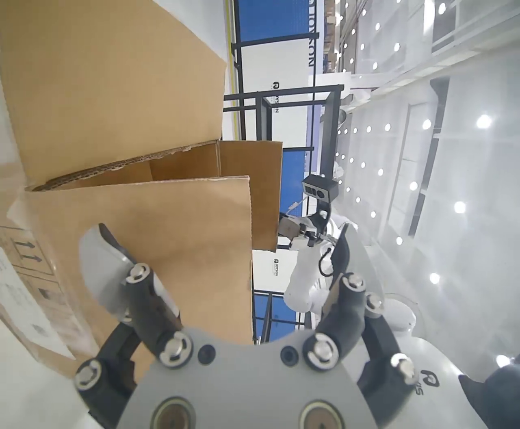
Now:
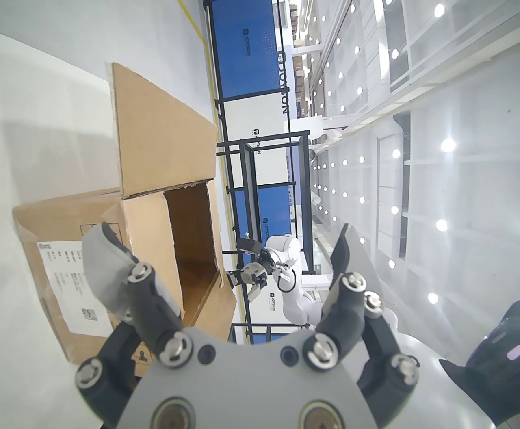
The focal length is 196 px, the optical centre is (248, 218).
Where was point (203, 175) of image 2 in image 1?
[205, 136]
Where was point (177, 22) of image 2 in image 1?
out of view
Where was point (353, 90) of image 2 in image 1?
[390, 45]
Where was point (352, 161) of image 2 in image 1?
[376, 128]
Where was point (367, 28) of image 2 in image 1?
out of view
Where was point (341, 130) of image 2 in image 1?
[370, 91]
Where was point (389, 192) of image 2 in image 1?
[411, 166]
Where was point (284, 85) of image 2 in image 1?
[313, 31]
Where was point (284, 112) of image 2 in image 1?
[310, 64]
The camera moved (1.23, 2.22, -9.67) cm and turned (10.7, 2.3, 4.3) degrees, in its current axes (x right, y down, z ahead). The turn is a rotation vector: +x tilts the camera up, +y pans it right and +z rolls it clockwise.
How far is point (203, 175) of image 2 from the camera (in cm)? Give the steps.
Match in image 1: (205, 136)
Lens distortion: small
With the camera's turn undone = (205, 136) rotated by (-10.7, -2.3, -4.3) degrees = (195, 179)
Parallax in x = 195 - 203 = -8 px, too small to triangulate
Depth ≈ 38.1 cm
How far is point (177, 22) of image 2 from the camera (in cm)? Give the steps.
Match in image 1: out of view, so can't triangulate
Depth ≈ 186.7 cm
